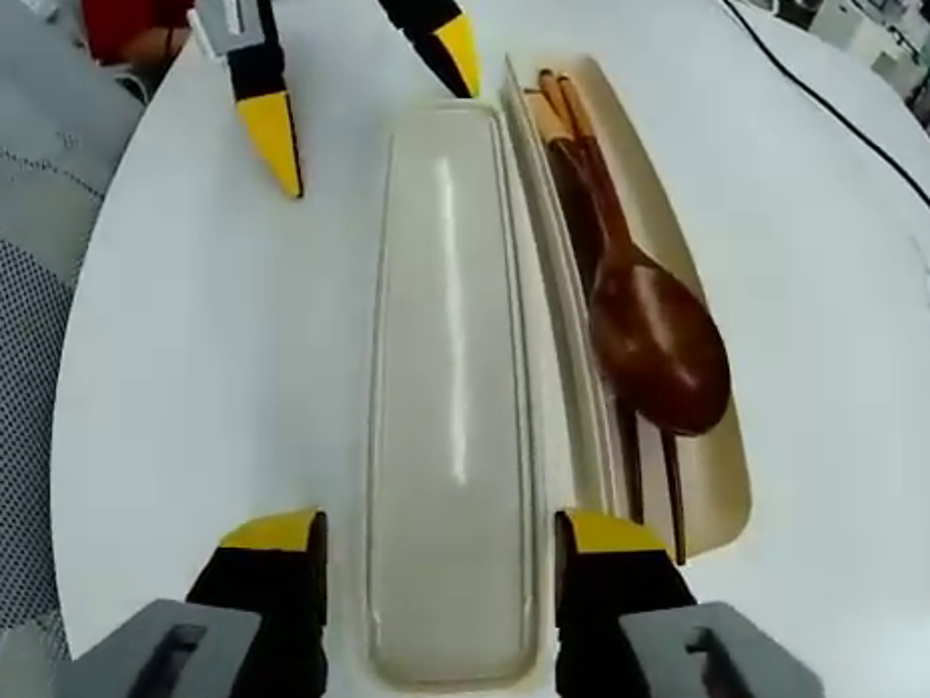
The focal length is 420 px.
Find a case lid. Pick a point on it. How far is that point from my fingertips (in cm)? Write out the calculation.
Where the fingertips would meet: at (463, 502), depth ≈ 12.8 cm
Case lid: at (449, 400), depth ≈ 13.8 cm
Ahead = object depth − fingertip depth = 13.8 − 12.8 = 1.0 cm
Right of the fingertips ≈ -0.4 cm
Down from the fingertips ≈ -3.2 cm
Total distance = √(ahead² + right² + down²) = √(1.0² + (-0.4)² + (-3.2)²) = 3.4 cm
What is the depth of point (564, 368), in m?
0.140
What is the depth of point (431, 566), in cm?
11.6
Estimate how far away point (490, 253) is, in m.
0.160
